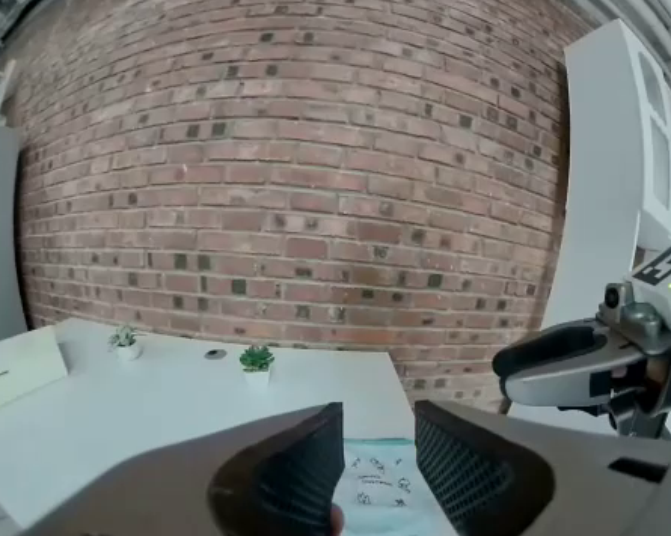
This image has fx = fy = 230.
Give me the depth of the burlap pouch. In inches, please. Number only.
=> not in view
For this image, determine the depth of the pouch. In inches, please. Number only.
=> 8.4
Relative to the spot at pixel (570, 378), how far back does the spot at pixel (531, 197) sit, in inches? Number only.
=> 18.6
